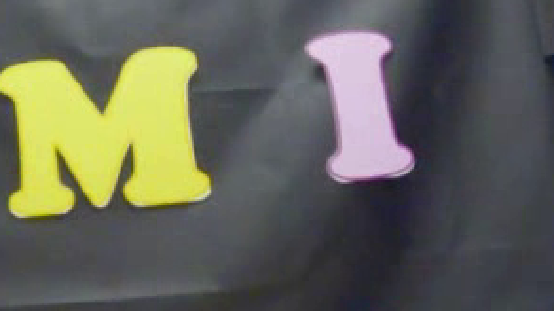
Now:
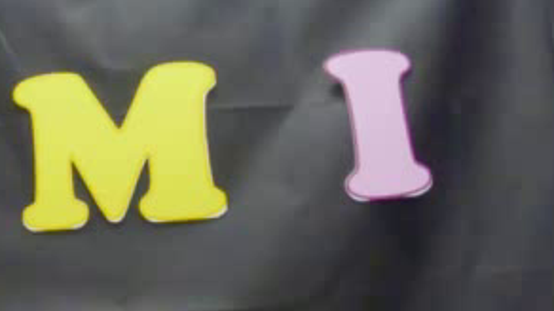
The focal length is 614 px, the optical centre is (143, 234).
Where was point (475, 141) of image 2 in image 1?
[458, 122]
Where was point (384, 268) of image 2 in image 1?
[366, 248]
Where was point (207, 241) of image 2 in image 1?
[192, 224]
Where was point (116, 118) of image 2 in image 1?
[99, 104]
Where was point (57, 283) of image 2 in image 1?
[45, 268]
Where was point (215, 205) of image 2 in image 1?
[199, 189]
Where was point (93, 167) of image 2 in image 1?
[78, 153]
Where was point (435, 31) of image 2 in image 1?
[417, 12]
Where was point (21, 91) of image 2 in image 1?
[5, 80]
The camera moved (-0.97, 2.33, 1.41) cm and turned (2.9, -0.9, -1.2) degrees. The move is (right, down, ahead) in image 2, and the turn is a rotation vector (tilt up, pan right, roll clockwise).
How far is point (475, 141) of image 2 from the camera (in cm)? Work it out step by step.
In image 1: (458, 122)
Lens distortion: too large to triangulate
Estimated depth ≈ 101.1 cm
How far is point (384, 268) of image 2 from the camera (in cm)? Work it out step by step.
In image 1: (366, 248)
Lens distortion: too large to triangulate
Estimated depth ≈ 103.6 cm
